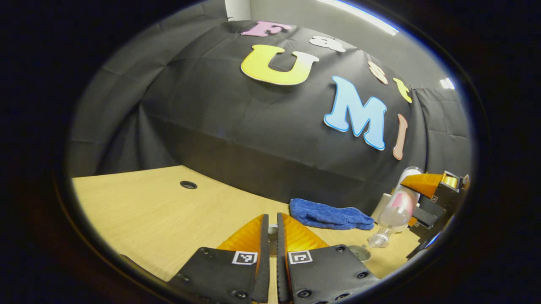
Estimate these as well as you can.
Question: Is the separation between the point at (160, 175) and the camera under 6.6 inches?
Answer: No

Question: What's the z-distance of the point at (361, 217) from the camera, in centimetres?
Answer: Approx. 42.6 centimetres

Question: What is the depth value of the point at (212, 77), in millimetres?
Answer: Approx. 471 millimetres

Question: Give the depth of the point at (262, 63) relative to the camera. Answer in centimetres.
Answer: Approx. 48.6 centimetres

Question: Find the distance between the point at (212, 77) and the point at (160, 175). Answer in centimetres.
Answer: Approx. 50.4 centimetres

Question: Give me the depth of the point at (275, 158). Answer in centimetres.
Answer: Approx. 50.8 centimetres

